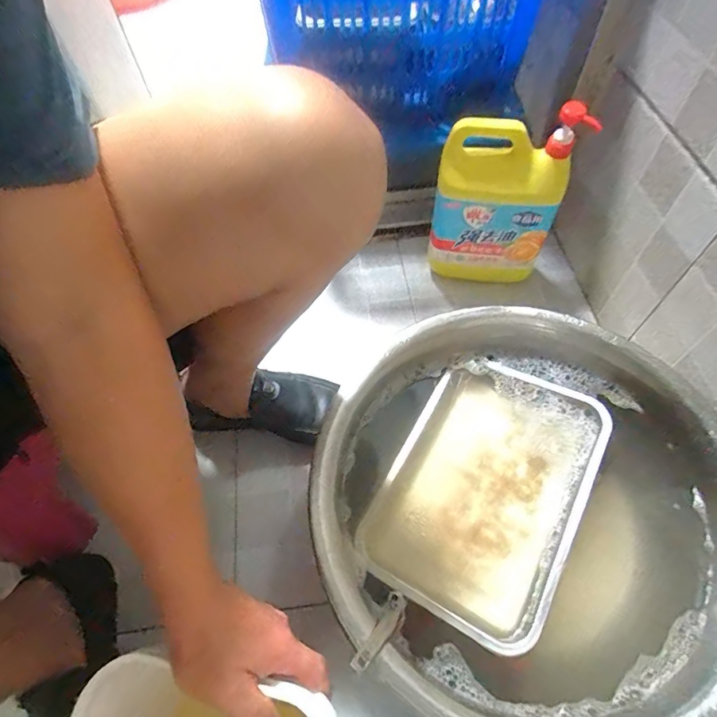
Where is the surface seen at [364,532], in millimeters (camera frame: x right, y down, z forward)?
(7, 208, 541)

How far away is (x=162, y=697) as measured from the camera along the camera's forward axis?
47.4 centimetres

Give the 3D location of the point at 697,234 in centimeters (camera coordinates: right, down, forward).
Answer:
(39.7, -14.6, 53.2)

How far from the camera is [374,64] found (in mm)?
710

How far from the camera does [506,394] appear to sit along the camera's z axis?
1.958 ft

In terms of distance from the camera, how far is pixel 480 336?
0.613 metres

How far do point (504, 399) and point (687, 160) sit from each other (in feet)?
1.213

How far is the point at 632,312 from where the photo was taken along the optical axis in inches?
26.94

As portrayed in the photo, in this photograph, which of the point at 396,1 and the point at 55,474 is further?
the point at 396,1

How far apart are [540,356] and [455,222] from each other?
0.254 m

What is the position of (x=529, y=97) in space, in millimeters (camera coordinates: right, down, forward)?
(394, -603, 1048)

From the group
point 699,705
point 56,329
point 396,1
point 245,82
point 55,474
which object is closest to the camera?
point 56,329

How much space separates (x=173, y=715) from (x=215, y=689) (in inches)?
8.65

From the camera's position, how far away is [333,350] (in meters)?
0.903

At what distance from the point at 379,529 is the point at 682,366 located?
431 mm

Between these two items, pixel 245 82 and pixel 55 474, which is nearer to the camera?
pixel 55 474

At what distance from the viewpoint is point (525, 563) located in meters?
0.506

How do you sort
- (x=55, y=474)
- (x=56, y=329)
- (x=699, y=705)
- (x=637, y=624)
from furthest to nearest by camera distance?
(x=55, y=474), (x=637, y=624), (x=699, y=705), (x=56, y=329)

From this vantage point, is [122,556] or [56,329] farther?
[122,556]

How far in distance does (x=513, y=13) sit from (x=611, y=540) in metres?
0.740

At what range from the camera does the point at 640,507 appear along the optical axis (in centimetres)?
54.5

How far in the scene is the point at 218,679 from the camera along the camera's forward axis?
333mm

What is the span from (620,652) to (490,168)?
0.620 metres
